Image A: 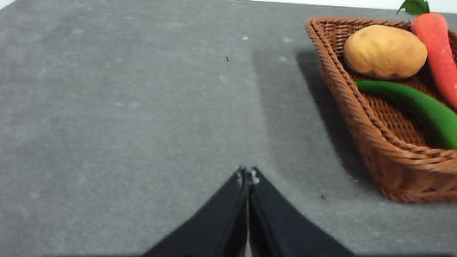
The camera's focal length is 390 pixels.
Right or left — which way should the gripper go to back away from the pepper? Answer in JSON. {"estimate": "left"}
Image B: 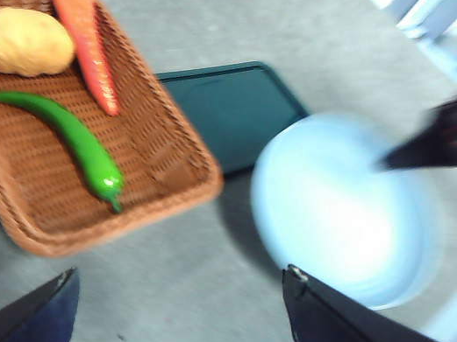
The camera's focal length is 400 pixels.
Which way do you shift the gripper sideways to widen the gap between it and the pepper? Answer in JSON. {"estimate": "right"}
